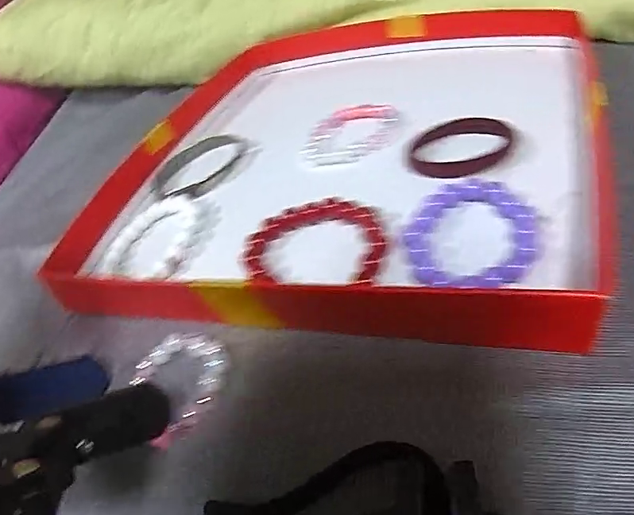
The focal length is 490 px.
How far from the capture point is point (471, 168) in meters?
0.206

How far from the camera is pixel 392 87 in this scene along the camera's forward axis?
298 millimetres

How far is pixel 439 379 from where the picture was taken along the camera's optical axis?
0.145 m

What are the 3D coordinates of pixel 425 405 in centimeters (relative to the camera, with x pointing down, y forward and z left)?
(4.5, 14.0, -3.2)

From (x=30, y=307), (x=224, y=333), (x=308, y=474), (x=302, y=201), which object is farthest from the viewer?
(x=30, y=307)

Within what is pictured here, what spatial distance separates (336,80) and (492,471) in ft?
0.938

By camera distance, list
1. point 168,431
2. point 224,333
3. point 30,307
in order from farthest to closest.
point 30,307, point 224,333, point 168,431

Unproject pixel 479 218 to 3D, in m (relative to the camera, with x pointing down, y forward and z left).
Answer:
(-0.017, 0.186, -0.064)

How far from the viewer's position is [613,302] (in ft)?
0.471

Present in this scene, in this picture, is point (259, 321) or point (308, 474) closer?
point (308, 474)

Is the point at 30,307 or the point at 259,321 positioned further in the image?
the point at 30,307

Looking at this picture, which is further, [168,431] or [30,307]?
[30,307]

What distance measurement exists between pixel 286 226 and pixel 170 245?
0.069m

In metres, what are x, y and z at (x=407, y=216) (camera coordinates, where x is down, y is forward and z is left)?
(-0.017, 0.199, -0.037)

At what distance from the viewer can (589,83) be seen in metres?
0.206

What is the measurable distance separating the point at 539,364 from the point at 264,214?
0.476 feet

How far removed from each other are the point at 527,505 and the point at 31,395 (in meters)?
0.178

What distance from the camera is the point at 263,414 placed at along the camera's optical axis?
15.7 cm

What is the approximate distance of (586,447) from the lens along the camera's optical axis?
11.3 centimetres

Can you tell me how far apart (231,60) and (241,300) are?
0.272 metres

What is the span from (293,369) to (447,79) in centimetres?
21.3

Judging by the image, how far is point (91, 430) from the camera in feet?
0.415

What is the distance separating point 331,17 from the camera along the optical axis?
0.375 m
